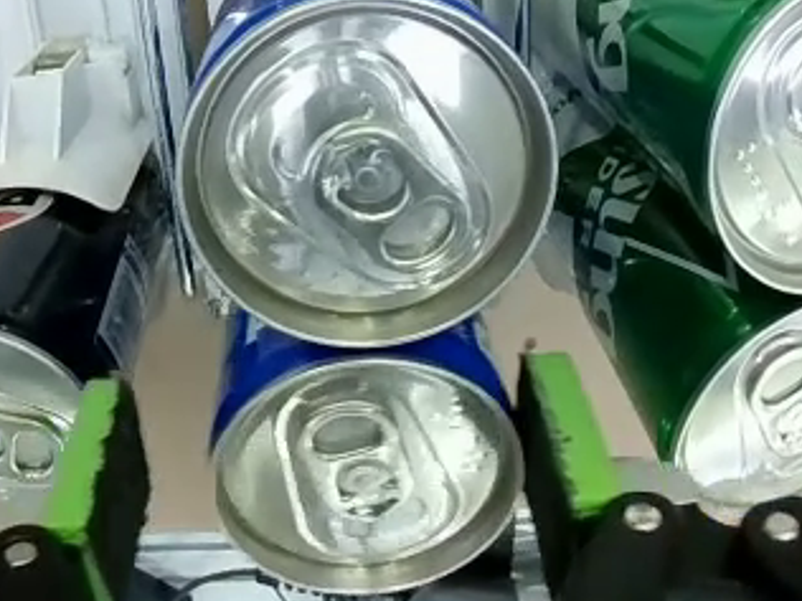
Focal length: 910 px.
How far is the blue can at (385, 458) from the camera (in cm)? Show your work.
Physical size: about 5.0 cm
Edge pixels: (211, 456), (518, 460)
Size in the image = sqrt((518 - 211)^2 + (460 - 456)^2) = 307 px
Depth = focal length * physical size / size in the image = 910 * 5.0 / 307 = 14.8 cm
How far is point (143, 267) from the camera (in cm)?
21.6
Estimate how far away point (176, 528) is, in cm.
33.7
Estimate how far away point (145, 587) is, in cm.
54.5
